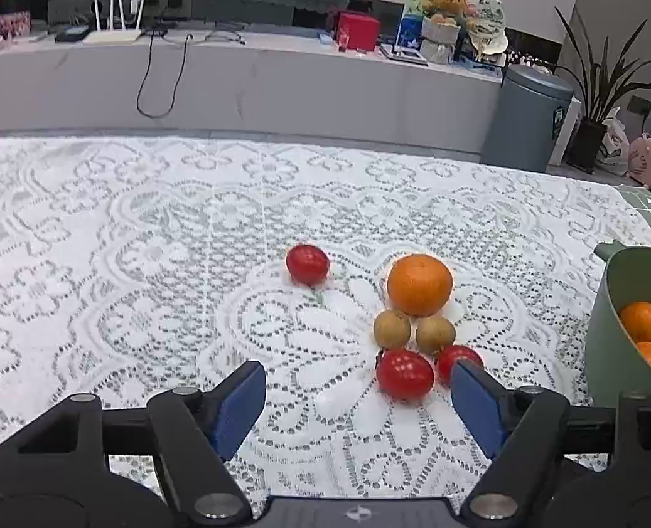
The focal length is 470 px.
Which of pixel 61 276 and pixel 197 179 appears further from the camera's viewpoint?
pixel 197 179

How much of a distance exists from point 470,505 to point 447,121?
1.72 meters

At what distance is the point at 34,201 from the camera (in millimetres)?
395

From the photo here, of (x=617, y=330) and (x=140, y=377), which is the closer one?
(x=617, y=330)

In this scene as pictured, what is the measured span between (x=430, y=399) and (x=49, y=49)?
1625 mm

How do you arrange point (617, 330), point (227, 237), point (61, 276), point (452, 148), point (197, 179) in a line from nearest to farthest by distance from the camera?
point (617, 330) < point (61, 276) < point (227, 237) < point (197, 179) < point (452, 148)

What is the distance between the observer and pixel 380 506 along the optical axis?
0.200ft

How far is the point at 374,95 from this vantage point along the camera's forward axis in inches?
60.66

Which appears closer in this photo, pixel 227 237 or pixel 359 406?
pixel 359 406

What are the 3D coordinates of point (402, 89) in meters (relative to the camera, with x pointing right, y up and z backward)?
(0.261, 0.607, -1.540)

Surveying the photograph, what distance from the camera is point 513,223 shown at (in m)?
0.48

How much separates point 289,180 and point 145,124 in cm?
123.1

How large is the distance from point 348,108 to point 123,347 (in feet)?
4.69

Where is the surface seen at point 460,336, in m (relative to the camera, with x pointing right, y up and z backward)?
(0.098, -0.053, -0.331)

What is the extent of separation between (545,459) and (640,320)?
0.32 metres

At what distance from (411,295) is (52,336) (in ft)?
0.83

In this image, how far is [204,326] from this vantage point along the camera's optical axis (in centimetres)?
30.9

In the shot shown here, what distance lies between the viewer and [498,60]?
1622 millimetres

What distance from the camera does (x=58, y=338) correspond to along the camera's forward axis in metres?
0.27

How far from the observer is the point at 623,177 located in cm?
186.9

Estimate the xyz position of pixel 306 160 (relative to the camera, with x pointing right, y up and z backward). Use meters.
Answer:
(-0.022, 0.117, -0.526)

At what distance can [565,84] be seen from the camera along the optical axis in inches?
53.75

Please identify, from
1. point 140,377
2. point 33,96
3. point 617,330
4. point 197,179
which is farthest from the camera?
point 33,96
